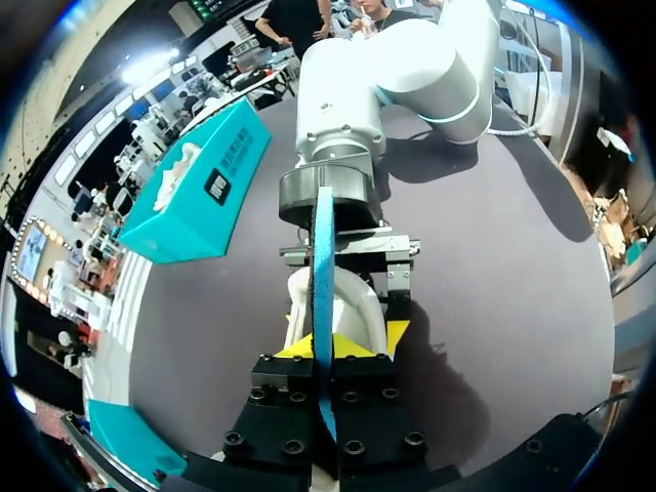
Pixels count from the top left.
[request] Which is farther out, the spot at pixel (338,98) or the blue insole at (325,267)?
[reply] Of the two, the spot at pixel (338,98) and the blue insole at (325,267), the farther is the spot at pixel (338,98).
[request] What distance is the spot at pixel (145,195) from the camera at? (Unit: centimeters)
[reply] Measured from the camera, the spot at pixel (145,195) is 41.5 centimeters away.
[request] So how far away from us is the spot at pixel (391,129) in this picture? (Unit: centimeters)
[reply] Seen from the camera, the spot at pixel (391,129) lies at a depth of 36.7 centimeters.
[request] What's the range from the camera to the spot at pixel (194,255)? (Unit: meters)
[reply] From the lens, the spot at pixel (194,255) is about 0.366 meters away.
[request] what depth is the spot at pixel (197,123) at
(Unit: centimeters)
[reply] Measured from the camera, the spot at pixel (197,123) is 154.9 centimeters away.
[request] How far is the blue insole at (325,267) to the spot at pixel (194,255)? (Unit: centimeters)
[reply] The direct distance between the blue insole at (325,267) and the spot at pixel (194,255) works out to 38.1 centimeters.
